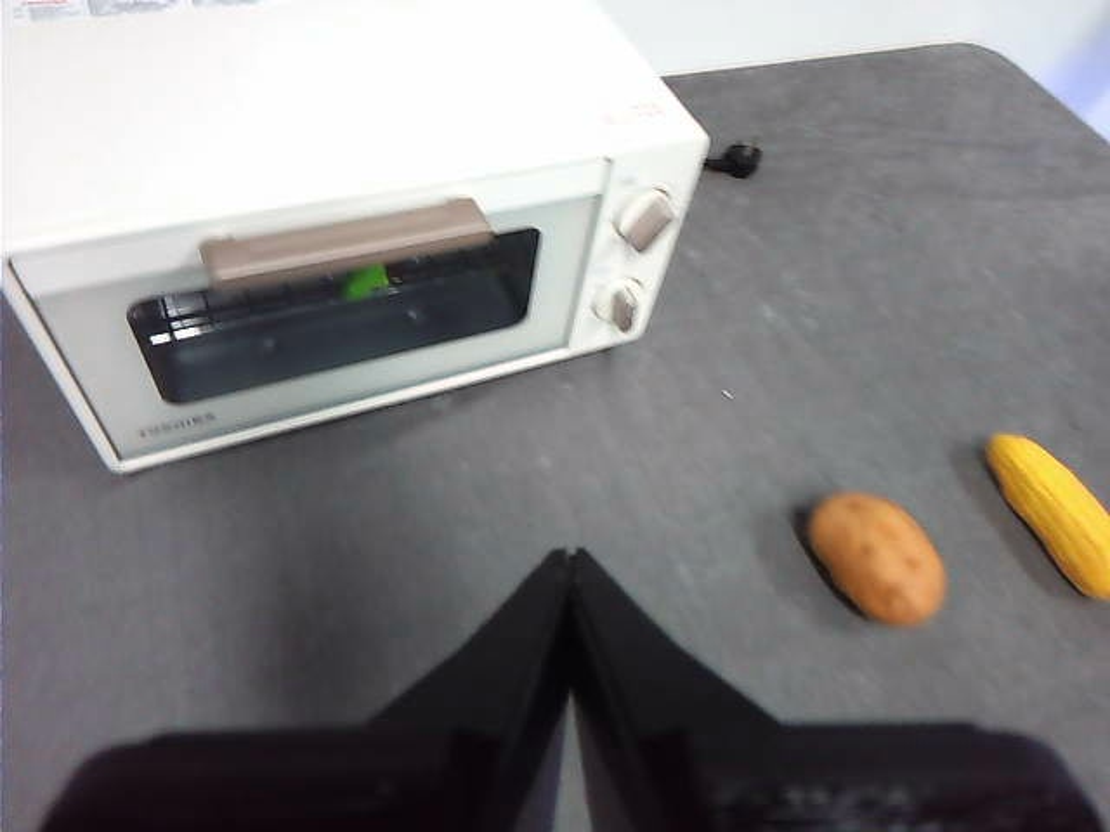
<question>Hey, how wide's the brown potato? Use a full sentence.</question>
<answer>Measured across, the brown potato comes to 6.2cm.</answer>
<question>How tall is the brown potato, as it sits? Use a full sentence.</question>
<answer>In this pose, the height of the brown potato is 5.6cm.</answer>
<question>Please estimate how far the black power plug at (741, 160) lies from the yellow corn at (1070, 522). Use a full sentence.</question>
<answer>The straight-line distance between the black power plug at (741, 160) and the yellow corn at (1070, 522) is 43.7cm.</answer>
